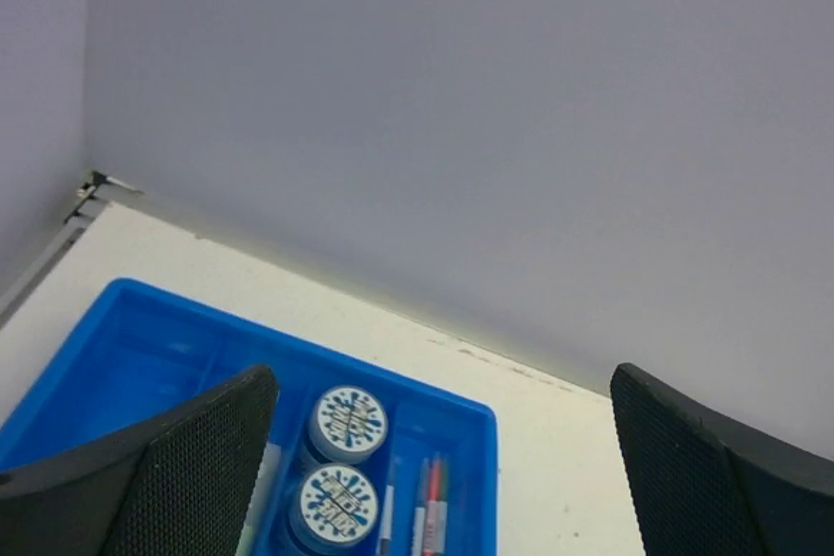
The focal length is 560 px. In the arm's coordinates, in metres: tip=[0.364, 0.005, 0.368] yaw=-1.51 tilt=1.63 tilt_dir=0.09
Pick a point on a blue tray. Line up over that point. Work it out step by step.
Blue tray: pixel (148, 347)
Where the gripper would land: below the picture
Offset right in the picture ≈ -0.124 m
Offset up in the picture ≈ 0.234 m
Picture right, in the arm's axes = (cos(yaw), sin(yaw)) = (cos(-1.51), sin(-1.51)) = (0.061, -0.998)
Picture up, in the arm's axes = (-sin(yaw), cos(yaw)) = (0.998, 0.061)
Move = offset right × picture right + offset up × picture up = -0.124 × (0.061, -0.998) + 0.234 × (0.998, 0.061) = (0.226, 0.138) m
New position = tip + move = (0.364, 0.005) + (0.226, 0.138) = (0.590, 0.143) m
Length of the move = √(0.226² + 0.138²) = 0.265 m
Lined up already (within 0.02 m)? 0.265 ≥ 0.02, so no
